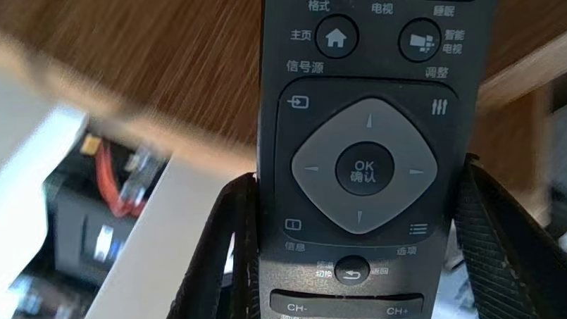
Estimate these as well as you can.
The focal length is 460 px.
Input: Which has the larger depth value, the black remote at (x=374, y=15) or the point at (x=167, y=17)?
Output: The point at (x=167, y=17).
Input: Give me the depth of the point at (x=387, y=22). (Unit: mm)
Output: 95 mm.
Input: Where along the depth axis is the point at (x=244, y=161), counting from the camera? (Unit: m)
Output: 0.183 m.
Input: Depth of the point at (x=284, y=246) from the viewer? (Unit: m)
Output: 0.110 m.
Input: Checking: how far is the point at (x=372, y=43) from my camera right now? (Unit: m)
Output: 0.096 m.
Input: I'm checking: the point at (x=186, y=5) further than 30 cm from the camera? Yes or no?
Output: No.
